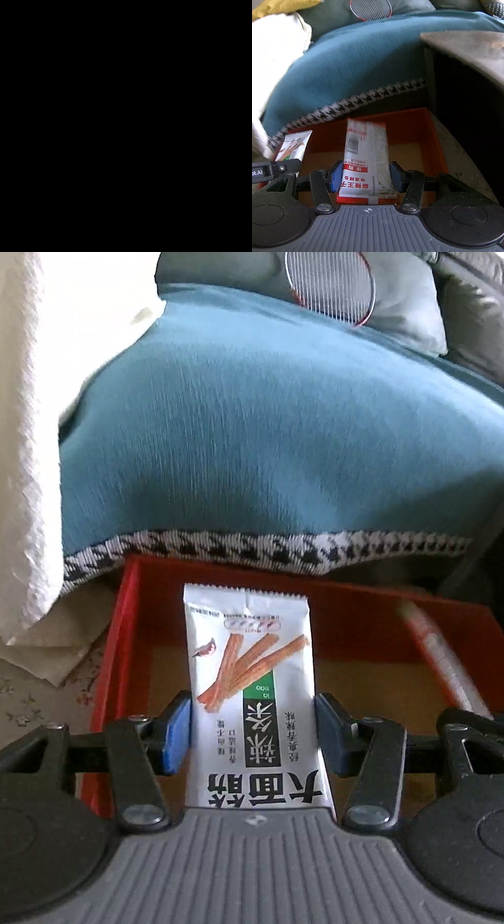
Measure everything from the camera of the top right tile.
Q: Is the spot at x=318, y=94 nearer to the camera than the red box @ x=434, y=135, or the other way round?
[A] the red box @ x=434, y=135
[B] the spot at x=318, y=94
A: [A] the red box @ x=434, y=135
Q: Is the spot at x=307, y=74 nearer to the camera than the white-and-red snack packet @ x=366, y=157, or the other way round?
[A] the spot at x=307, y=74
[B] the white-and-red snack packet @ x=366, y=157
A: [B] the white-and-red snack packet @ x=366, y=157
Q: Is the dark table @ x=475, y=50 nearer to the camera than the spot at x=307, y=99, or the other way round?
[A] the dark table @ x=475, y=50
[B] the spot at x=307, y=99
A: [A] the dark table @ x=475, y=50
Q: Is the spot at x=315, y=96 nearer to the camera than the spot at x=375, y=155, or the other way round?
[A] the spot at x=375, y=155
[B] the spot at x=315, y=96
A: [A] the spot at x=375, y=155
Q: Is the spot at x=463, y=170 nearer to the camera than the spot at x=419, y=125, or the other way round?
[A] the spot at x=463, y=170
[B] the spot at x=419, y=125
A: [A] the spot at x=463, y=170
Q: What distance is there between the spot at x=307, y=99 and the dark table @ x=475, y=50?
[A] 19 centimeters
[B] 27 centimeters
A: [B] 27 centimeters
